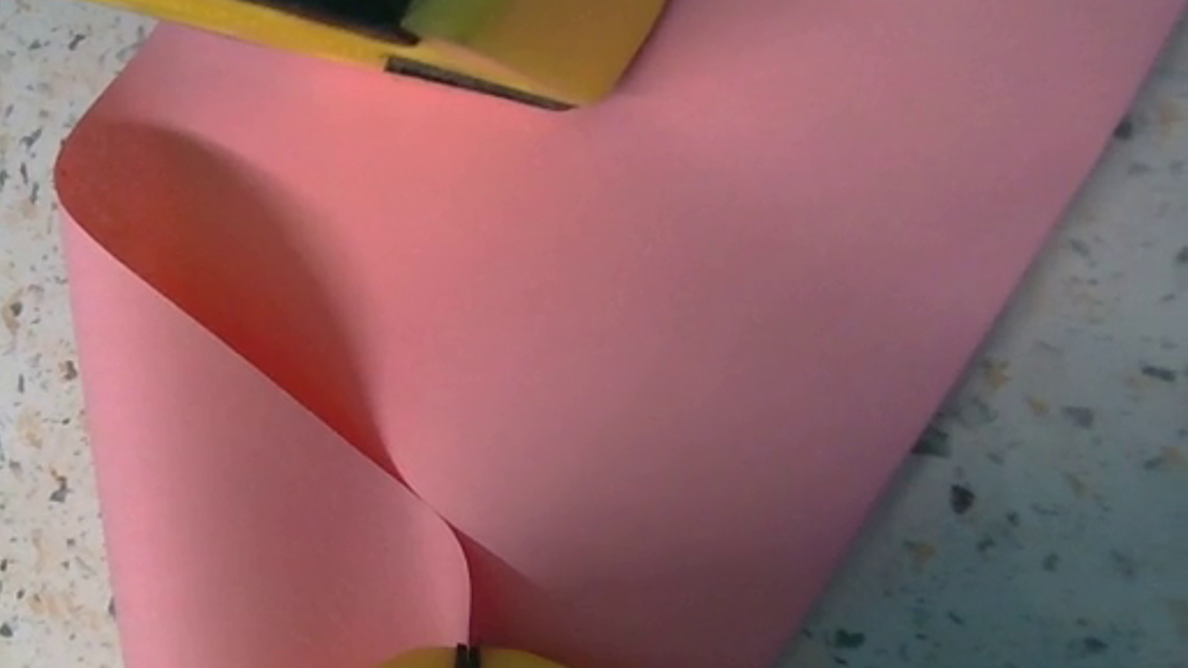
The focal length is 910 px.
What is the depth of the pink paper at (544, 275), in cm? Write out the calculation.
Real size ≈ 10.6 cm
Edges: (77, 311), (1041, 238)
Size in pixels = sqrt((1041 - 77)^2 + (311 - 238)^2) = 967 px
Depth = focal length * real size / size in pixels = 910 * 10.6 / 967 = 10.0 cm
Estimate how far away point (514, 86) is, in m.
0.077
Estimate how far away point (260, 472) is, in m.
0.106
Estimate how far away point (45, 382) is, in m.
0.121
